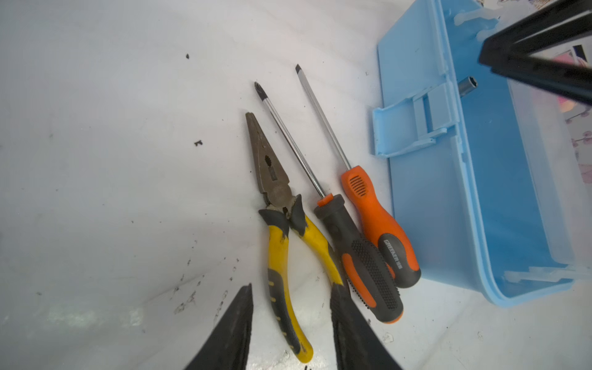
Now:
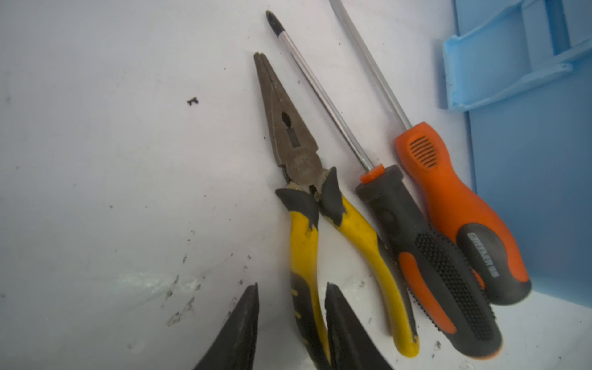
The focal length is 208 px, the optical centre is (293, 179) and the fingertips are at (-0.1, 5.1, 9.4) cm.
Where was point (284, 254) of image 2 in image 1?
[264, 257]
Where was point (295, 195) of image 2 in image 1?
[273, 214]
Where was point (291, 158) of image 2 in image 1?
[271, 188]
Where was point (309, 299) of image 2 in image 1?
[282, 288]
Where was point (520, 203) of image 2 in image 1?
[416, 220]
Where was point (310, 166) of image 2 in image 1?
[283, 194]
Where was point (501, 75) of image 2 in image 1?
[404, 138]
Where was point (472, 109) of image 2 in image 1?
[391, 157]
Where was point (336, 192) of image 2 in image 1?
[301, 212]
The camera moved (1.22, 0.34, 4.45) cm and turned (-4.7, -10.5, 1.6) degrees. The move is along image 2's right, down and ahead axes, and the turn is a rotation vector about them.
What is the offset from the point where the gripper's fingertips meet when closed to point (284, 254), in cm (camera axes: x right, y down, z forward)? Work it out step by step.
Same point in image 1: (264, 257)
Lens distortion: small
Without the rotation = (264, 257) rotated by (4.7, 10.5, -1.6) degrees = (304, 238)
Disparity in x = 304 − 284 = 20 px
Pixels from centre = 304 − 293 = 11 px
Depth = (focal length × move right − pixels from centre × move ahead) ÷ disparity = (208 × 1.22 − 11 × 4.45) ÷ 20 = (253.76 − 48.95) ÷ 20 = 204.81 ÷ 20 = 10.2 cm
Right of the camera ≈ -0.4 cm
Down from the camera ≈ 3.4 cm
From the fingertips = (right, down, depth) − fingertips = (-0.4, 3.4, 10.2) − (-0.1, 5.1, 9.4) = (-0.3, -1.7, 0.8) cm
Between the fingers? maybe
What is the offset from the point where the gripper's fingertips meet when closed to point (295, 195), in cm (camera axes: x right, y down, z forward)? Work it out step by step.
Same point in image 1: (273, 214)
Lens distortion: small
Without the rotation = (273, 214) rotated by (4.7, 10.5, -1.6) degrees = (312, 197)
Disparity in x = 312 − 295 = 17 px
Pixels from centre = 312 − 293 = 19 px
Depth = (focal length × move right − pixels from centre × move ahead) ÷ disparity = (208 × 1.22 − 19 × 4.45) ÷ 17 = (253.76 − 84.55) ÷ 17 = 169.21 ÷ 17 = 10.0 cm
Right of the camera = (x − centre x) × depth ÷ focal length = (295 − 293) × 10.0 ÷ 208 = 0.1 cm
Down from the camera = (y − centre y) × depth ÷ focal length = (195 − 179) × 10.0 ÷ 208 = 0.8 cm
From the fingertips = (right, down, depth) − fingertips = (0.1, 0.8, 10.0) − (-0.1, 5.1, 9.4) = (0.2, -4.3, 0.6) cm
Between the fingers? no
